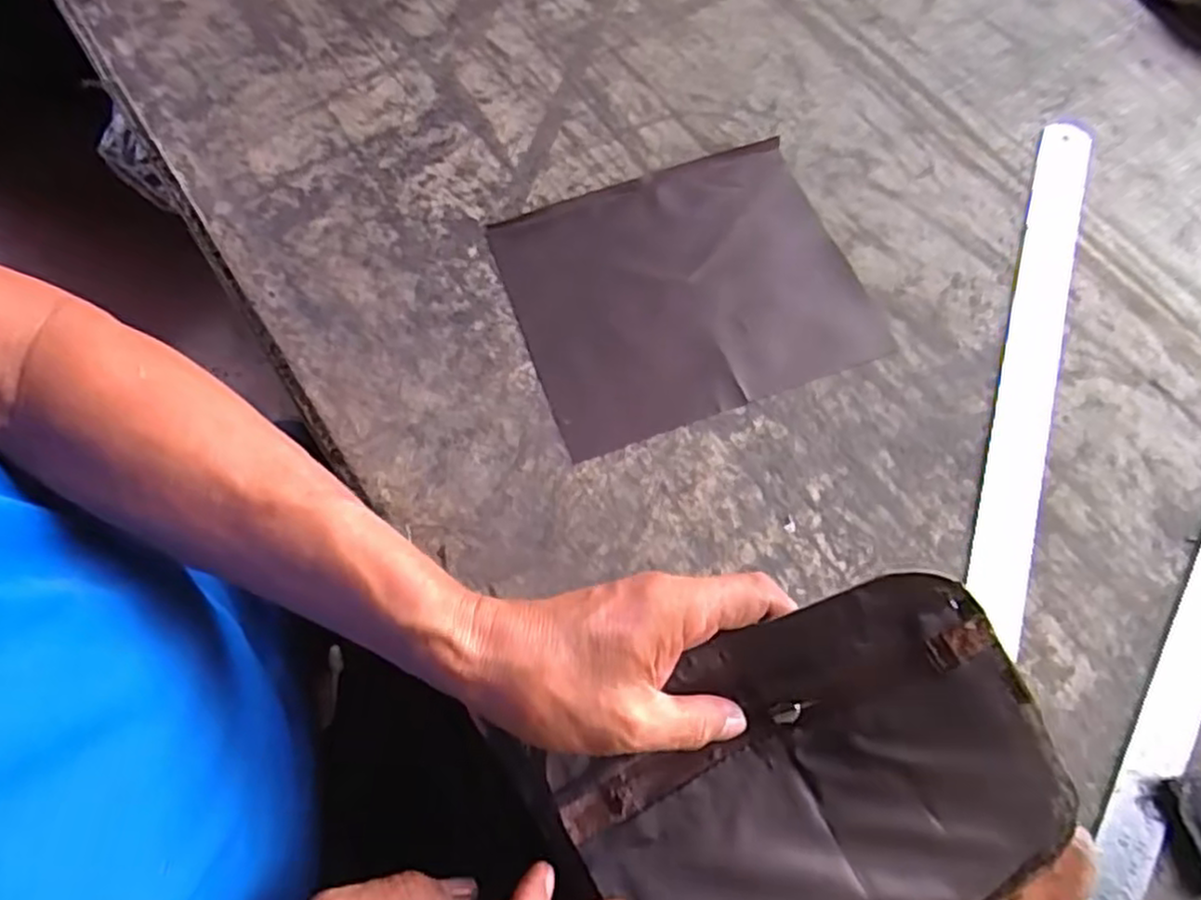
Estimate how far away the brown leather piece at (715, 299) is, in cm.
41.2
